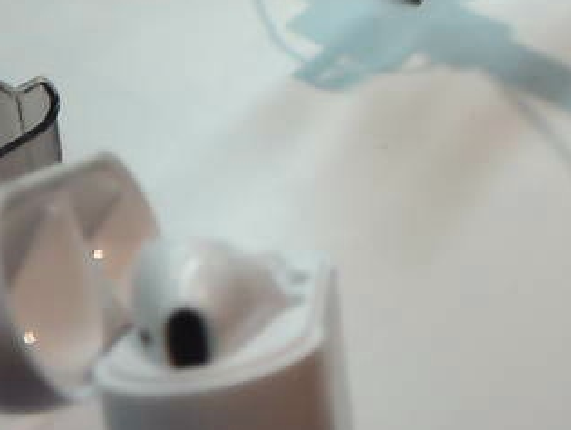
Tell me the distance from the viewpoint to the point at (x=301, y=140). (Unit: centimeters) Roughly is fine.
About 36 cm

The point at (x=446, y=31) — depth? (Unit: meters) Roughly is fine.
About 0.43 m

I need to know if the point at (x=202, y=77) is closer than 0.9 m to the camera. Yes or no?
Yes

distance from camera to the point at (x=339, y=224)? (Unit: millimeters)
About 326 mm

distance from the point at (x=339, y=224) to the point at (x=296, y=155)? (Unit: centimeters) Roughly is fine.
About 4 cm

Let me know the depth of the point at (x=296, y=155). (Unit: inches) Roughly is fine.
About 14 in

